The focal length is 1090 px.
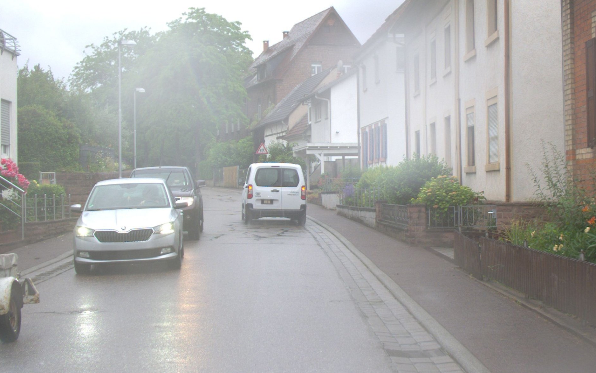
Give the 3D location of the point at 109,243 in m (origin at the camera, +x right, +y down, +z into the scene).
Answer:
(-2.85, 0.86, 16.48)

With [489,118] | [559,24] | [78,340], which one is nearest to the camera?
[78,340]

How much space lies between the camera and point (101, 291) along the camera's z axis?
47.1 ft

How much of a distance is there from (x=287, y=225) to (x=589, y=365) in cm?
2252

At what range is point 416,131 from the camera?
3738 centimetres

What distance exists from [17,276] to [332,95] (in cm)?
5324

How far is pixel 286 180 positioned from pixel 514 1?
35.3 feet

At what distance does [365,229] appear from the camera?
1079 inches

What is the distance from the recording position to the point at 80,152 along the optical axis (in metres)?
36.4

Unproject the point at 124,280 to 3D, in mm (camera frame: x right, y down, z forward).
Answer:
(-2599, 1395, 16326)

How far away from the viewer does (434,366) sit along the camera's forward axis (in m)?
8.82

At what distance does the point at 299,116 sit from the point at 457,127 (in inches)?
1852

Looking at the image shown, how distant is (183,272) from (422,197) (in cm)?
1032

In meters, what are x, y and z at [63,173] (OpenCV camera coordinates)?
(-7.44, -0.42, 34.59)

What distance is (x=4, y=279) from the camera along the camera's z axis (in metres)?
9.90

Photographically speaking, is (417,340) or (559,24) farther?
(559,24)

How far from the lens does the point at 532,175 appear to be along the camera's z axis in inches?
819

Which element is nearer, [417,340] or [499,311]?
[417,340]

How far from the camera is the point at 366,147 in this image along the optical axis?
173 ft

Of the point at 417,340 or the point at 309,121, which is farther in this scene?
the point at 309,121

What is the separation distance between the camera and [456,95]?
29369 millimetres

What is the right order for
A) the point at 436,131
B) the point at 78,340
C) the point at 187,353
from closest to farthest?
the point at 187,353 < the point at 78,340 < the point at 436,131

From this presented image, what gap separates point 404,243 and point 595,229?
939 centimetres
